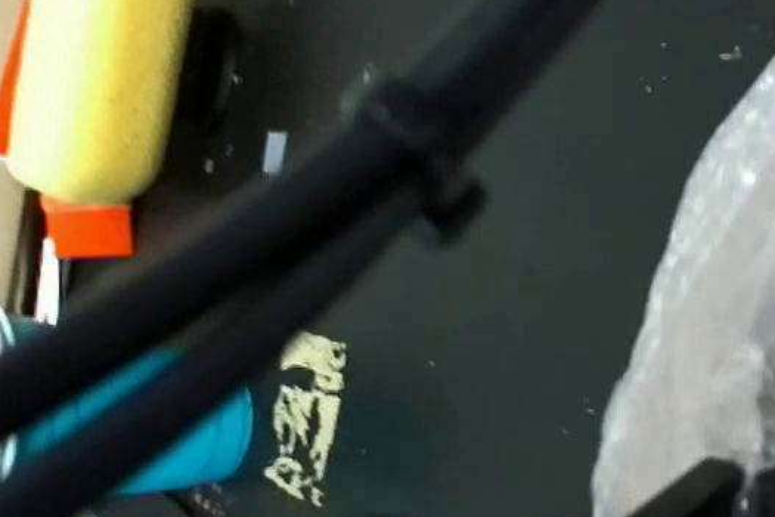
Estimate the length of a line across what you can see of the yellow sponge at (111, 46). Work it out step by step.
Actual size: about 7.7 cm
Edges: (27, 32), (180, 59)
Size in the image = sqrt((180 - 27)^2 + (59 - 32)^2) = 155 px
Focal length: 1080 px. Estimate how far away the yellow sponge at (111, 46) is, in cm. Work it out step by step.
Depth = focal length * actual size / size in the image = 1080 * 7.7 / 155 = 53.7 cm
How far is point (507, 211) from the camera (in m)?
0.41
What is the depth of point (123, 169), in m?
0.54
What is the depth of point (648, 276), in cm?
36.6
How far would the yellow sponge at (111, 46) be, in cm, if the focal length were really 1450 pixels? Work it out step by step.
Depth = focal length * actual size / size in the image = 1450 * 7.7 / 155 = 72.0 cm
